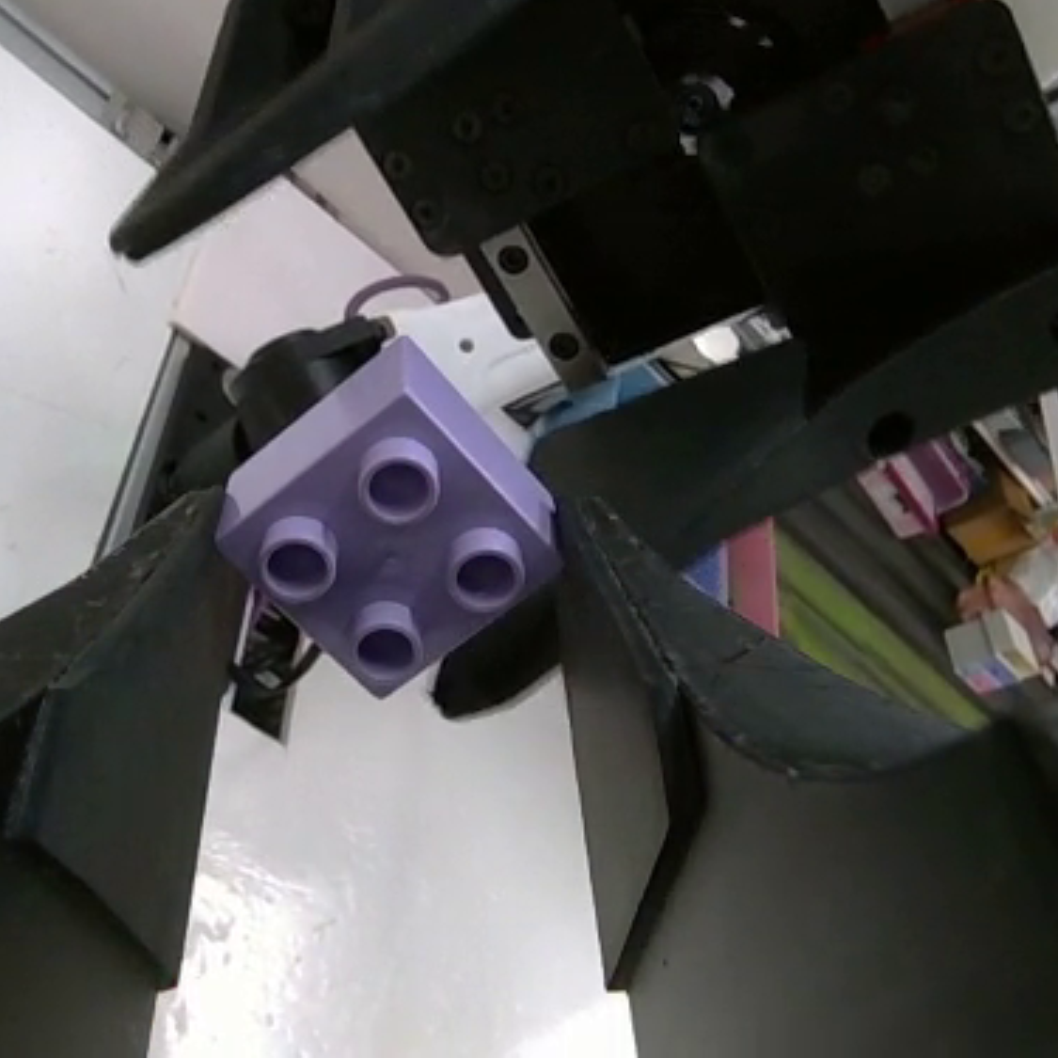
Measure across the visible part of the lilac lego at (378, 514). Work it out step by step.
True size: about 3.4 cm
Opposite edges: (297, 422), (478, 628)
Size in pixels = sqrt((478 - 297)^2 + (628 - 422)^2) = 274 px
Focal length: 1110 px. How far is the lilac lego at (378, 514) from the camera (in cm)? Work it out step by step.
Depth = focal length * true size / size in pixels = 1110 * 3.4 / 274 = 13.8 cm
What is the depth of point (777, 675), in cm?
8.3
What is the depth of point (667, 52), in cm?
18.2
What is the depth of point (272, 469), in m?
0.14
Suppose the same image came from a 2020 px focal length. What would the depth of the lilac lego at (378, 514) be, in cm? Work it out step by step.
Depth = focal length * true size / size in pixels = 2020 * 3.4 / 274 = 25.1 cm
